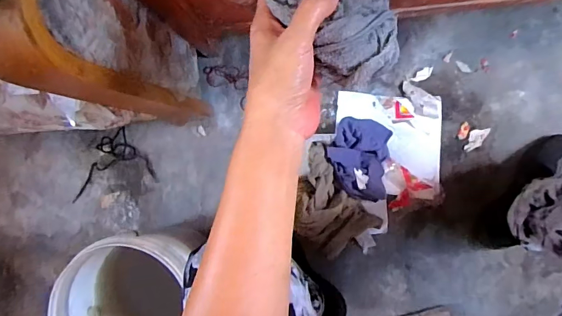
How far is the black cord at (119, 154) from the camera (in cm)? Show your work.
Edge pixels: (72, 202), (158, 180)
Physical size ≈ 20.5 cm
Size in the image = sqrt((158 - 72)^2 + (202 - 180)^2) = 89 px
Focal length ≈ 410 px
Distance from the camera = focal length * physical size / size in the image = 410 * 20.5 / 89 = 94.4 cm
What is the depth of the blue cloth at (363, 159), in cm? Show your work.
Edge pixels: (361, 119), (361, 199)
Physical size ≈ 16.5 cm
Size in the image = 199 - 119 = 80 px
Distance from the camera = focal length * physical size / size in the image = 410 * 16.5 / 80 = 84.6 cm
